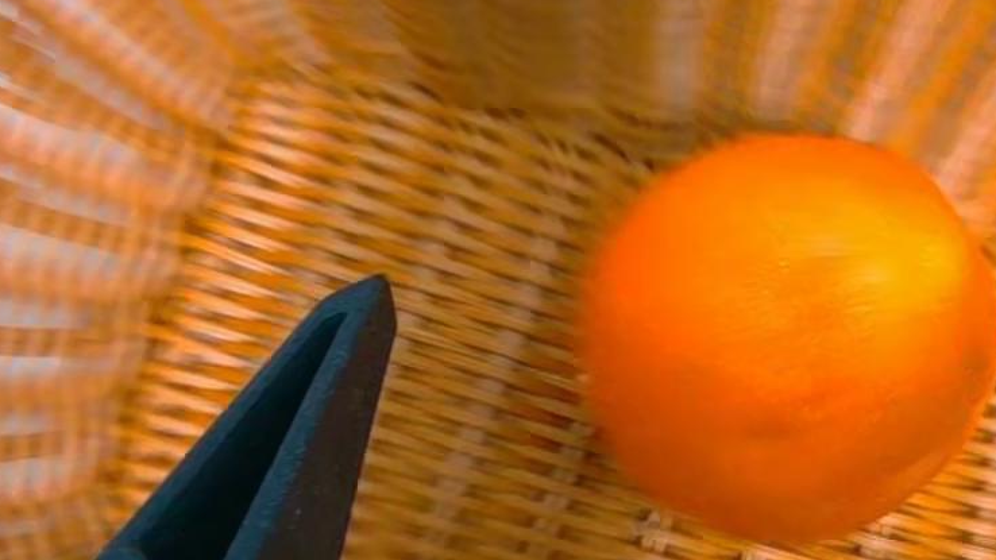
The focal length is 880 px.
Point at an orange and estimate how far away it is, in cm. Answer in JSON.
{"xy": [791, 336], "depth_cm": 12.9}
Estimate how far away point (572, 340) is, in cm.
20.2
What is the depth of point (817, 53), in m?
0.172
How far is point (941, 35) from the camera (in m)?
0.160
